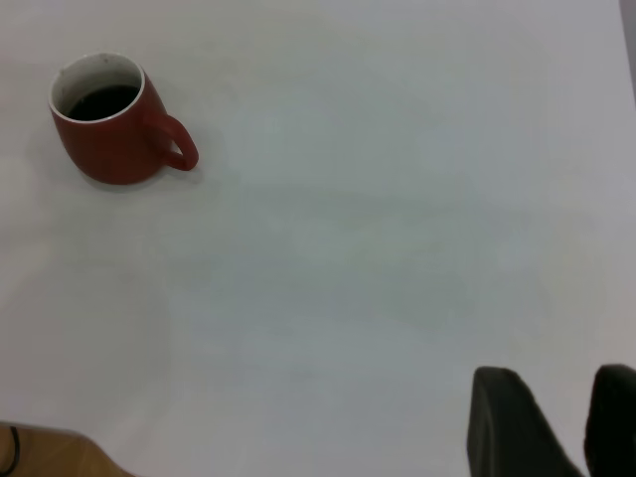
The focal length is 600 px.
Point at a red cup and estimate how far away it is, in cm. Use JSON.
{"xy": [114, 149], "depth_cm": 52.0}
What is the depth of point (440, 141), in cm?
60.4
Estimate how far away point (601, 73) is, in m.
0.652
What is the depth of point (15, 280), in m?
0.522
